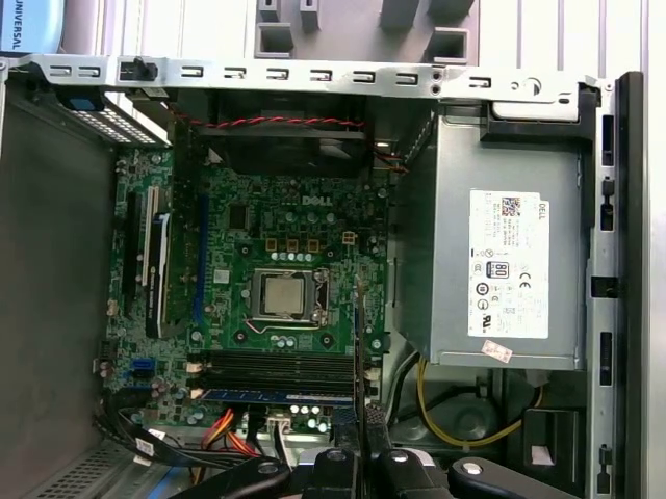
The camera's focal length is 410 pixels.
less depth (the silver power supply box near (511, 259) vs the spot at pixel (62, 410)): The silver power supply box near (511, 259)
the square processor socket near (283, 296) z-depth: 0.354 metres
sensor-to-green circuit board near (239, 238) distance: 0.363 metres
